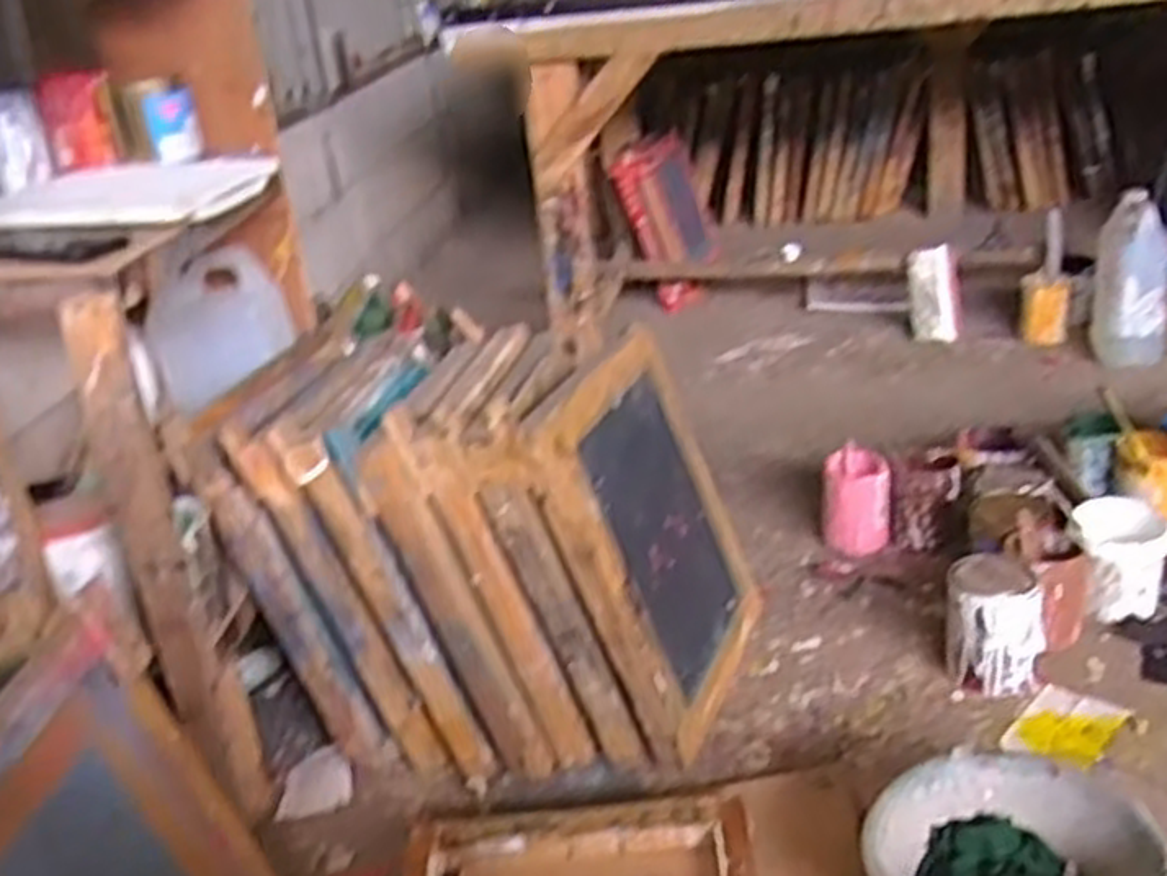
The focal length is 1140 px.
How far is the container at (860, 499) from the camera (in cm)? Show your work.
Opposite edges: (854, 441), (852, 558)
True size: about 17.9 cm
Size in pixels = sqrt((854 - 852)^2 + (558 - 441)^2) = 117 px
Depth = focal length * true size / size in pixels = 1140 * 17.9 / 117 = 174.4 cm
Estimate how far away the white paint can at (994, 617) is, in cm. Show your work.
Opposite edges: (994, 553), (995, 698)
True size: about 17.3 cm
Size in pixels = sqrt((995 - 994)^2 + (698 - 553)^2) = 145 px
Depth = focal length * true size / size in pixels = 1140 * 17.3 / 145 = 136.0 cm
